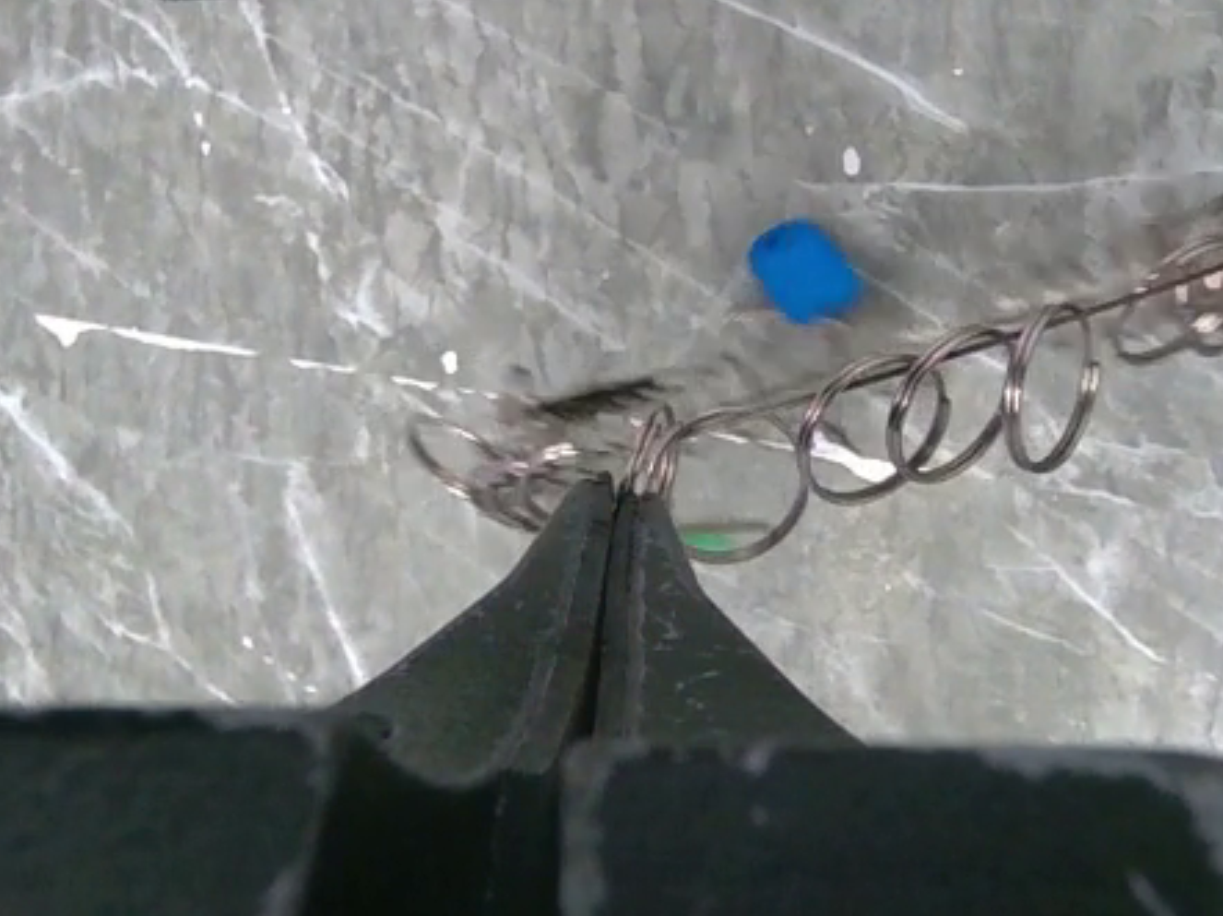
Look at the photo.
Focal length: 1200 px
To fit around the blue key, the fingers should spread 2.6 centimetres.
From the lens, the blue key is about 34.2 centimetres away.
